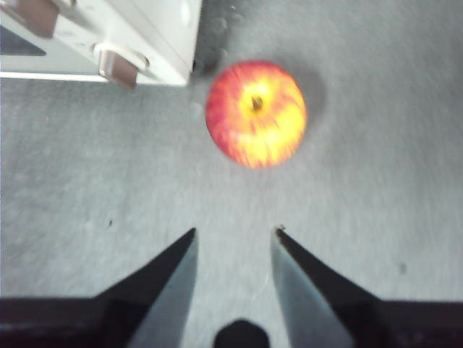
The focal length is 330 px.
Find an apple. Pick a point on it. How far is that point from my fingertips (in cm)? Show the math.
Where the fingertips would meet: at (236, 236), depth ≈ 13.4 cm
Apple: at (256, 115), depth ≈ 22.4 cm
Forward = object depth − fingertip depth = 22.4 − 13.4 = 9.0 cm
Right of the fingertips ≈ 1.3 cm
Down from the fingertips ≈ -6.5 cm
Straight-line distance = √(forward² + right² + down²) = √(9.0² + 1.3² + (-6.5)²) = 11.2 cm
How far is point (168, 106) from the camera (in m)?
0.305
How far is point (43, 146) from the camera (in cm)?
33.0
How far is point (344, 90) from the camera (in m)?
0.272
